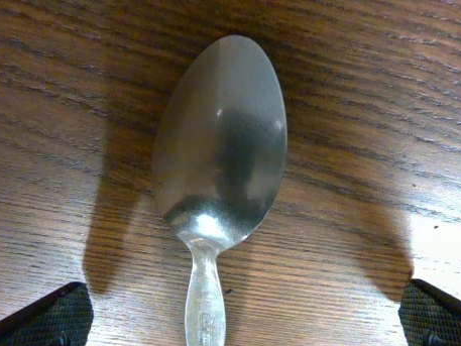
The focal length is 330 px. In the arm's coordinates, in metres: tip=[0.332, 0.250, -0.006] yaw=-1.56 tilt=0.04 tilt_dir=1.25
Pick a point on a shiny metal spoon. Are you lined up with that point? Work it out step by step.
Shiny metal spoon: at (221, 141)
Spot straight below the gripper: (245, 289)
Gap right in the image ≈ -0.005 m
Gap up in the image ≈ 0.051 m
Image right, in the arm's axes = (cos(yaw), sin(yaw)) = (cos(-1.56), sin(-1.56)) = (0.011, -1.000)
Image up, in the arm's axes = (-sin(yaw), cos(yaw)) = (1.000, 0.011)
Move = gap right · image right + gap up · image up = -0.005 · (0.011, -1.000) + 0.051 · (1.000, 0.011) = (0.051, 0.006) m
Target = tip + move = (0.332, 0.250) + (0.051, 0.006) = (0.383, 0.256) m
Distance to move = √(0.051² + 0.006²) = 0.051 m
Lined up (within 0.02 m)? 0.051 ≥ 0.02, so no
